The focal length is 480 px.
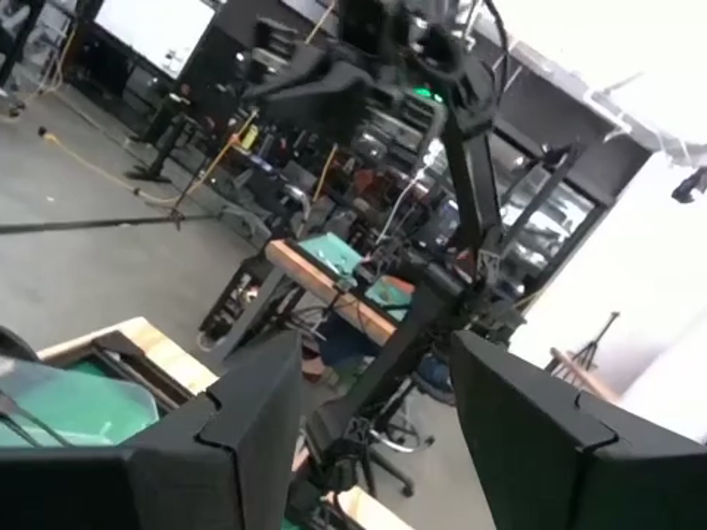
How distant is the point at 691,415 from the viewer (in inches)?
147.87

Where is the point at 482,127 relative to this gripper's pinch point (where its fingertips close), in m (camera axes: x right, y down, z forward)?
(0.124, -0.159, 0.379)

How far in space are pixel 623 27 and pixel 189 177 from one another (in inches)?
163.46

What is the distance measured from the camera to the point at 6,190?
2657 millimetres

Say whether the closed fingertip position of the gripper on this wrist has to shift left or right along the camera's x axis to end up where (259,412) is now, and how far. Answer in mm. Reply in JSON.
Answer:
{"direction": "left", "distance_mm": 19}

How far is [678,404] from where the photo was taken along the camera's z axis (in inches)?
150.87

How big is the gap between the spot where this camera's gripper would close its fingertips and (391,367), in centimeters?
52.7

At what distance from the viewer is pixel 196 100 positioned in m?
4.162

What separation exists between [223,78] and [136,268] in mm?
2810

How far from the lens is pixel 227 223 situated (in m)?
4.884

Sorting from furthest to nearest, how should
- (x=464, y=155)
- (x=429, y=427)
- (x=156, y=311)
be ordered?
(x=429, y=427)
(x=156, y=311)
(x=464, y=155)

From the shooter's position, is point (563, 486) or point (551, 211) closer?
point (563, 486)

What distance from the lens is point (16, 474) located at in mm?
34

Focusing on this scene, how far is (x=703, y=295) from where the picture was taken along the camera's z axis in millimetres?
4189

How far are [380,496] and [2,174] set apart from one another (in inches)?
113.22

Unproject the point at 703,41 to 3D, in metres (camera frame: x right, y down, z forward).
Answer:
(2.373, -1.518, 3.340)

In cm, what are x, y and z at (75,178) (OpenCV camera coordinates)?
(-206.0, -64.0, 343.1)

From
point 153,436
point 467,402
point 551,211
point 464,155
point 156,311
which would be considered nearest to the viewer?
point 153,436

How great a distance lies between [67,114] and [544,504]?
5557 mm

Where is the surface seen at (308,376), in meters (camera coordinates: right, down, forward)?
(-0.239, 0.583, 2.493)

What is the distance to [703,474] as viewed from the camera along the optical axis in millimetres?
44

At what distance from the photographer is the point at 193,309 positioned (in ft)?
9.469

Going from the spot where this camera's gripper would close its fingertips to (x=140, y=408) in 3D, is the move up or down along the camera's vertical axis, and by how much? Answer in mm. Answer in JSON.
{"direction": "down", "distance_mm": 166}

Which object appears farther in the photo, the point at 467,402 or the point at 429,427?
the point at 429,427

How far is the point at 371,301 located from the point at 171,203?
2861 millimetres

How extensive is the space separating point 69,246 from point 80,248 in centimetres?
6.1

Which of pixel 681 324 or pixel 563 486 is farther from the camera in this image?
pixel 681 324
